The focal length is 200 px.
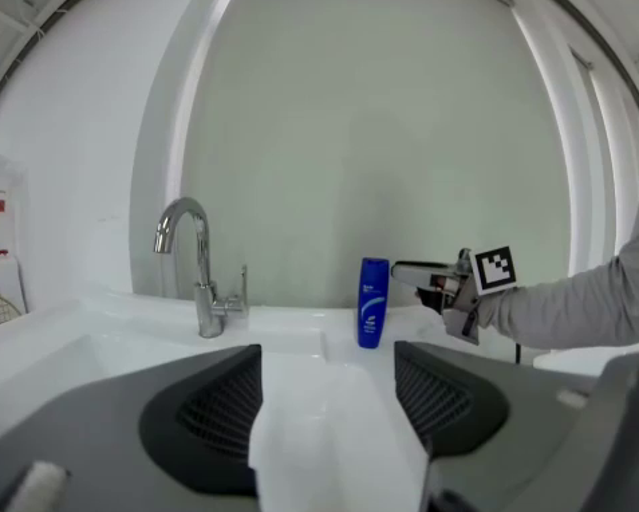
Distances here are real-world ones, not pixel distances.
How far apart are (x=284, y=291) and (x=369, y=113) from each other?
57.8cm

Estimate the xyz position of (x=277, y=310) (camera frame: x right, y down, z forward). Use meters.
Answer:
(-0.089, 0.116, 0.422)

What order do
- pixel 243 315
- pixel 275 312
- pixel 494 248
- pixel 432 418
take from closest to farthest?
pixel 432 418 → pixel 494 248 → pixel 243 315 → pixel 275 312

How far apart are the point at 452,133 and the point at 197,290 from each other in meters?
0.812

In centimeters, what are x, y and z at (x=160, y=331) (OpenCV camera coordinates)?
(-32.6, 15.7, 34.2)

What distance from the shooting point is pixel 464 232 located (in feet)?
1.801

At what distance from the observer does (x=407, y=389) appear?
7.7 centimetres

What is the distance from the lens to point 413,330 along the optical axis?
0.421 meters

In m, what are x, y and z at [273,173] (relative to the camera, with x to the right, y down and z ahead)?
(-0.127, -0.228, 0.527)

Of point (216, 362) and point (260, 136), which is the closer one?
point (216, 362)

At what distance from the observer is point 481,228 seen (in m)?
0.547

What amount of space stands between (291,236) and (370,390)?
40.9cm

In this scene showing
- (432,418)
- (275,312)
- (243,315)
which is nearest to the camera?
(432,418)

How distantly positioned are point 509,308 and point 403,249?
0.343m

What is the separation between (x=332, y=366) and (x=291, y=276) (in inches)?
11.25

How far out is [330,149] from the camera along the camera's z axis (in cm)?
51.9

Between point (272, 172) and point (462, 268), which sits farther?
point (272, 172)

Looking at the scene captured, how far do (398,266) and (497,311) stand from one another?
0.574ft

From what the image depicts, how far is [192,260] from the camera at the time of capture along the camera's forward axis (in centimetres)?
55.0

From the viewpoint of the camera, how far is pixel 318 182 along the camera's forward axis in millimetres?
531

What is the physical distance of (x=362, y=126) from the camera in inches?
20.09

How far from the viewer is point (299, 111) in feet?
1.655

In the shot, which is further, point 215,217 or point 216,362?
point 215,217
